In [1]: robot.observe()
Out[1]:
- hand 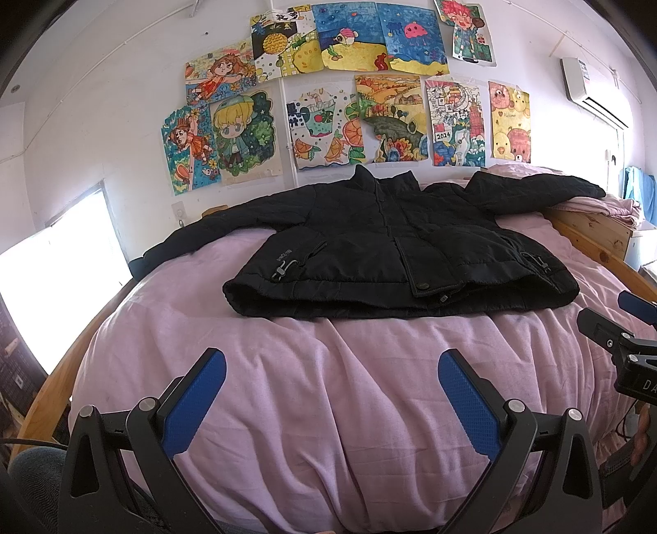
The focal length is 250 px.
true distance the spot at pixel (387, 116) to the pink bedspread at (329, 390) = 95 centimetres
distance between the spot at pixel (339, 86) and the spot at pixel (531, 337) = 96 centimetres
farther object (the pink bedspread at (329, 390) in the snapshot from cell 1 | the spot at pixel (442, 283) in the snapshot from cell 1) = the spot at pixel (442, 283) in the snapshot from cell 1
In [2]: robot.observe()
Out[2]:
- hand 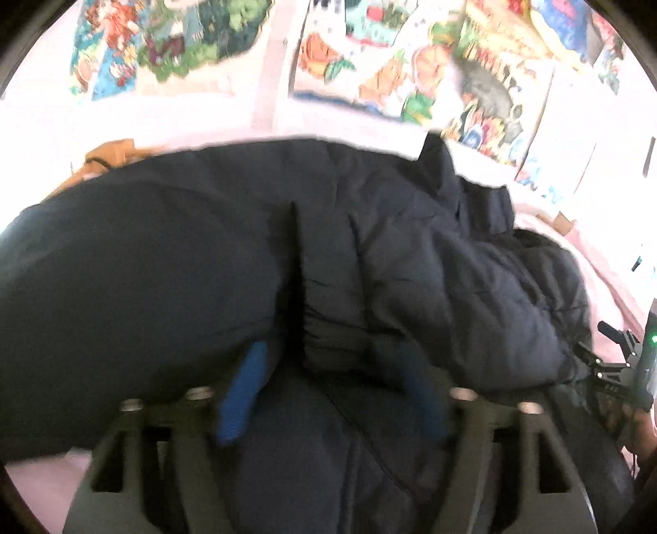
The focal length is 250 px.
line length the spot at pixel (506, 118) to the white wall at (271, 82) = 48 centimetres
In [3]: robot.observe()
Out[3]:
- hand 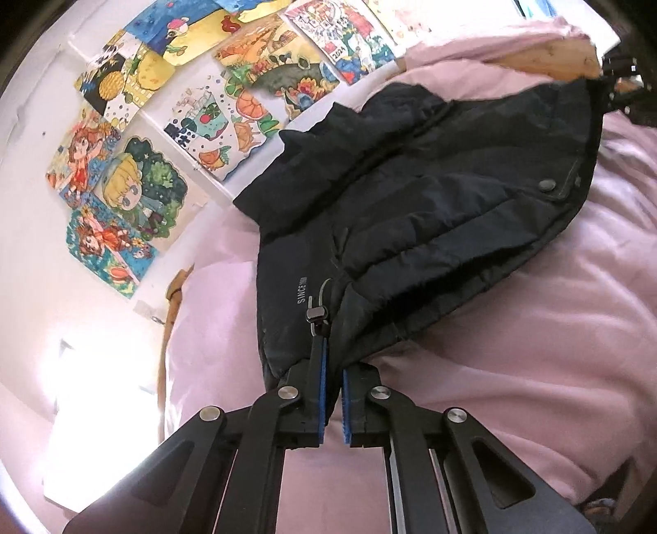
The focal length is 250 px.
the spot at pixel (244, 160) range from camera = 69 centimetres
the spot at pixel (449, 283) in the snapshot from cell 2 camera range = 16 centimetres
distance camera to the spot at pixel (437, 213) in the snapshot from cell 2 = 28 centimetres
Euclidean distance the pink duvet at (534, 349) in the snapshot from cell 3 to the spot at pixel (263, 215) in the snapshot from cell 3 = 45 centimetres
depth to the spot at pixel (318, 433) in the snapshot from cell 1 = 15 centimetres
